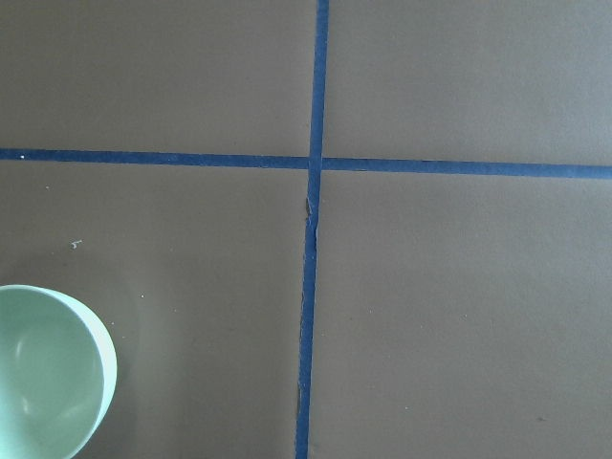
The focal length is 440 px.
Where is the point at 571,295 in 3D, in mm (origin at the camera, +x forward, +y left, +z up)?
(342, -204, -52)

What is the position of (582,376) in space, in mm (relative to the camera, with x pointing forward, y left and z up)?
(339, -212, -114)

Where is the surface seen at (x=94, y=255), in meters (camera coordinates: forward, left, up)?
(0.370, 0.178, -0.023)

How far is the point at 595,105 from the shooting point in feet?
1.130

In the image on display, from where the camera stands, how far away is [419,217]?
352mm

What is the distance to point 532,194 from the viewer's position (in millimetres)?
346

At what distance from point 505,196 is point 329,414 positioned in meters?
0.222

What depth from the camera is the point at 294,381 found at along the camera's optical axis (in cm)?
35.5

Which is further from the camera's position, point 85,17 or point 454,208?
point 85,17

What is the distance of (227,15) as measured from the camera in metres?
0.368

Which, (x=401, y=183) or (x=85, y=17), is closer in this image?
(x=401, y=183)

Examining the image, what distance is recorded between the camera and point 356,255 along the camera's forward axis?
35.4 centimetres

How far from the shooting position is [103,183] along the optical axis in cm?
37.1

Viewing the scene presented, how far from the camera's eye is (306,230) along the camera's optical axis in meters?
0.358

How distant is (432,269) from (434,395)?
0.099 meters

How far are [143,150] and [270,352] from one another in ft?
0.646

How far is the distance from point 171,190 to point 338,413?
0.740 ft

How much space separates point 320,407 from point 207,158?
0.729ft

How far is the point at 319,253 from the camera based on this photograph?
35.7 cm

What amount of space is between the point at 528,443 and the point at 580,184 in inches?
8.07
